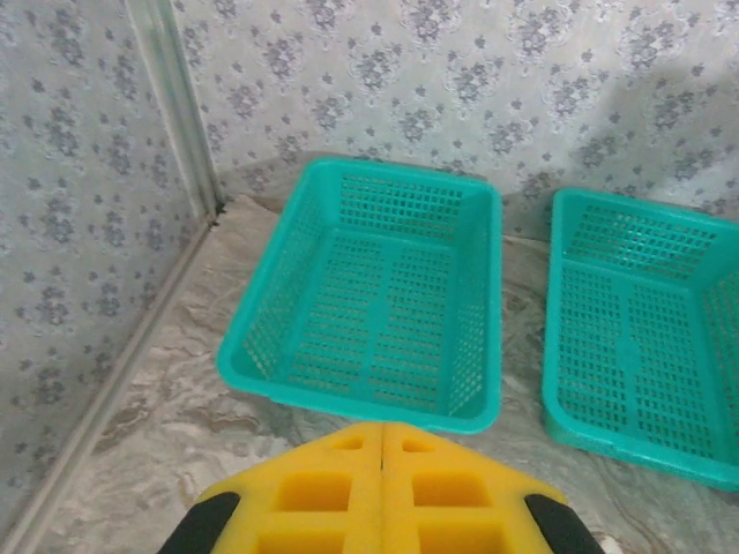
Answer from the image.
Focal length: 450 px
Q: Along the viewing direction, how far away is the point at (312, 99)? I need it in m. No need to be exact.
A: Approximately 0.58 m
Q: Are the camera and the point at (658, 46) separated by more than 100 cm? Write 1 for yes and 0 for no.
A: 0
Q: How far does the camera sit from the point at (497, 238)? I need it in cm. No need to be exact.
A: Approximately 54 cm
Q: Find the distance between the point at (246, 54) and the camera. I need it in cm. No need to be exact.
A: Approximately 55 cm
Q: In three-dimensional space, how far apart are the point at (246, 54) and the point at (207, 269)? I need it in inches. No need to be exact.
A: Approximately 11 in
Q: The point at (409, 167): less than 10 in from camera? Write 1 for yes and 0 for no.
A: 0
